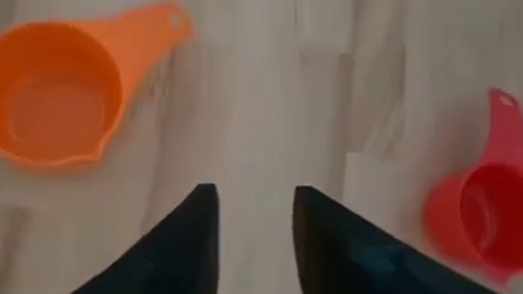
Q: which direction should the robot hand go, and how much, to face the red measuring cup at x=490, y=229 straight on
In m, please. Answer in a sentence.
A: You point straight at the red measuring cup at x=490, y=229 after moving 0.194 m to the right and 0.142 m down.
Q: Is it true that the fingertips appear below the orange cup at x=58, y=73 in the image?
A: Yes.
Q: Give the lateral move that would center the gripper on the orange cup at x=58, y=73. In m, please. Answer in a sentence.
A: The horizontal offset in the image from the tool tip to the orange cup at x=58, y=73 is 0.118 m to the left.
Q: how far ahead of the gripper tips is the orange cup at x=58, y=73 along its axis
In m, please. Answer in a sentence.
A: Projected onto the approach axis, the distance from the fingertips to the orange cup at x=58, y=73 comes to 0.216 m.
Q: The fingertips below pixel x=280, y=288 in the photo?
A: No.
